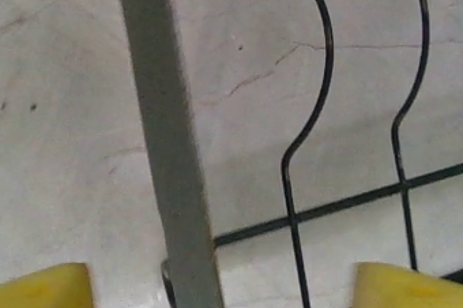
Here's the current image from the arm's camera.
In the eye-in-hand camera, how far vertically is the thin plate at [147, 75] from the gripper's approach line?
1.3 cm up.
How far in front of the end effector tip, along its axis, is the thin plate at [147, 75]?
6.2 cm.
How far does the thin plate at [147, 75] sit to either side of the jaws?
1.9 cm to the left.
